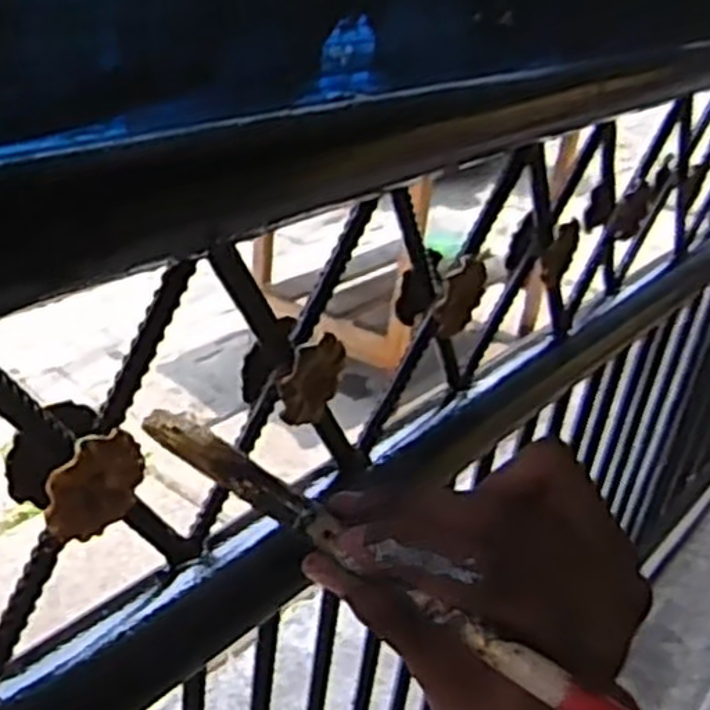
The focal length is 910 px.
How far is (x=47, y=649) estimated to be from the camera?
325 mm

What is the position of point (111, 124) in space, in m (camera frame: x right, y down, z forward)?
(-0.063, -0.059, 0.237)

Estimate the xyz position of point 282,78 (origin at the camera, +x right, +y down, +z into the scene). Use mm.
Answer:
(-23, -81, 286)

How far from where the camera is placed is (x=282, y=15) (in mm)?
276

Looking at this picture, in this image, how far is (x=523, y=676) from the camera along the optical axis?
0.251 metres

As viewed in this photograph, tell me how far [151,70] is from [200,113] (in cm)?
2.5

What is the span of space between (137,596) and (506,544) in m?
0.164

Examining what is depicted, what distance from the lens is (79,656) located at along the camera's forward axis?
329 mm

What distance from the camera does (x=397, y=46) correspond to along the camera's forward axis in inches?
12.90

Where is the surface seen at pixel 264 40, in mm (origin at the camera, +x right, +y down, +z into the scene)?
(-28, -89, 274)

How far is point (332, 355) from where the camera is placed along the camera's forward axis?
0.391m

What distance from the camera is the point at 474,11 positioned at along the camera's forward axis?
1.182ft

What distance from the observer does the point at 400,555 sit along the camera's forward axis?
10.12 inches

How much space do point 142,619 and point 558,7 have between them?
1.005ft

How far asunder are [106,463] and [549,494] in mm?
143

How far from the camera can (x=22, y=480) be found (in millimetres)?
300

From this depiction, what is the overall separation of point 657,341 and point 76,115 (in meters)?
1.553
